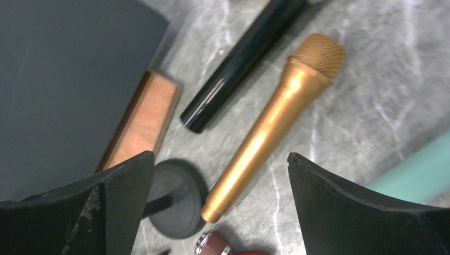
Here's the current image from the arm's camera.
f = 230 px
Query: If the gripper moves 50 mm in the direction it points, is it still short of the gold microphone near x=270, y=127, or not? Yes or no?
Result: yes
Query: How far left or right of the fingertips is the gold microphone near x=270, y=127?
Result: It comes to 4.7 cm to the right.
